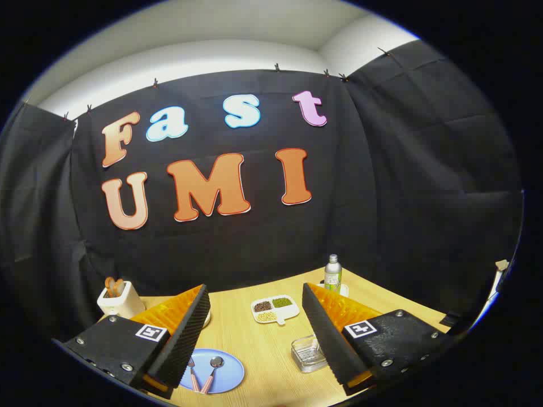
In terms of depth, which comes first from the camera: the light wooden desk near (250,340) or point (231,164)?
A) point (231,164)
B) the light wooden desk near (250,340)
B
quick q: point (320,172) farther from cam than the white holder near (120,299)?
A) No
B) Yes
B
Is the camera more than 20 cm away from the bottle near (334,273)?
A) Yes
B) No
A
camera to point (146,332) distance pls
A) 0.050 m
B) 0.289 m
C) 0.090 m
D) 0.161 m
A
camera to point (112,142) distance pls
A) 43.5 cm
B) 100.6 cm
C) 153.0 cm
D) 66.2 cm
D
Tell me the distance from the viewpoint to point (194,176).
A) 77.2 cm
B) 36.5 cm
A
